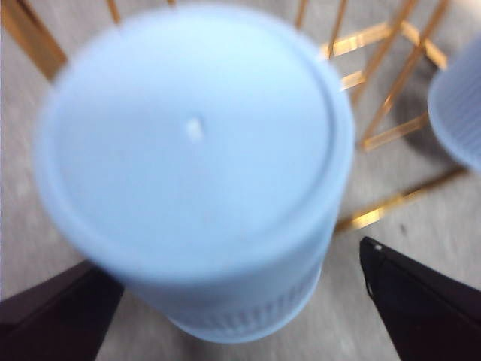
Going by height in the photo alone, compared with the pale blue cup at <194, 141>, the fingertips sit lower.
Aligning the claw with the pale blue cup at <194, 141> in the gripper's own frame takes 0.011 m to the left and 0.055 m up.
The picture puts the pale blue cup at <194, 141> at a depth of 0.070 m.
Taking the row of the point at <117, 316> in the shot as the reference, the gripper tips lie above it.
